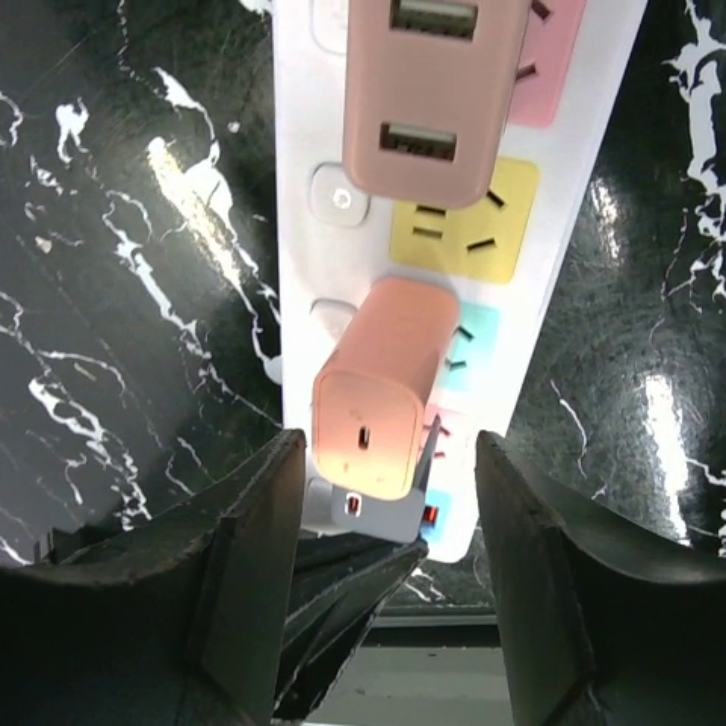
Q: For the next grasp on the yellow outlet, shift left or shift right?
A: Going by the photo, right.
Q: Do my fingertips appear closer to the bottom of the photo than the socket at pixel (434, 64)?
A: Yes.
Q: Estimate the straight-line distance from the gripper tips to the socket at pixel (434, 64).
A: The fingertips are 90 mm from the socket at pixel (434, 64).
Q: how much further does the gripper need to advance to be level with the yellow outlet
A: That'd be 43 mm.
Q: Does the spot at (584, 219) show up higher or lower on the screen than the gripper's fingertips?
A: The spot at (584, 219) is higher in the image.
